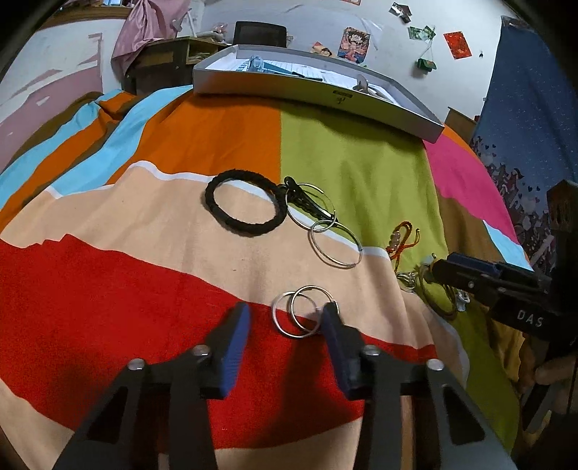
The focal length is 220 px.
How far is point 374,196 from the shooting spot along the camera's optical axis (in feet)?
0.703

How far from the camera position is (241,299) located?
0.370 ft

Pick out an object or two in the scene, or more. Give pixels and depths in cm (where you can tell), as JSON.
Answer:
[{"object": "black clip", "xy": [307, 204], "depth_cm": 17.0}, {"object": "black chair", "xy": [260, 34]}, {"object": "black braided band", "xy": [242, 208]}, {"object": "grey tray", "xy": [314, 96], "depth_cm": 20.8}]

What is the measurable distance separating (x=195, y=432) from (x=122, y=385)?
0.033m

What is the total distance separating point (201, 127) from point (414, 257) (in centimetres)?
24.6

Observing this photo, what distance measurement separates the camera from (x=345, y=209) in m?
0.186

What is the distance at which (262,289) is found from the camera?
0.120 m

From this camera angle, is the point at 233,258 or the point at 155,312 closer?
the point at 155,312

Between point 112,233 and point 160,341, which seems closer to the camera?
point 160,341

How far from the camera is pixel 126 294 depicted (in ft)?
0.304

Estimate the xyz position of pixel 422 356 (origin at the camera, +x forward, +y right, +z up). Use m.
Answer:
(0.106, 0.083, -0.064)

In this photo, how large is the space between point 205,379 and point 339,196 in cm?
17.5

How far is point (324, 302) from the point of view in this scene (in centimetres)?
12.7

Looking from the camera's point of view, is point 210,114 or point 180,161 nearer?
point 180,161

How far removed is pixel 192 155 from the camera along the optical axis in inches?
6.63

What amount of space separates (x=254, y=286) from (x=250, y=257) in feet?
0.059

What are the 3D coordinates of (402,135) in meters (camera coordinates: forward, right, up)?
(0.248, 0.163, 0.163)

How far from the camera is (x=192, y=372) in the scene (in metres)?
0.064
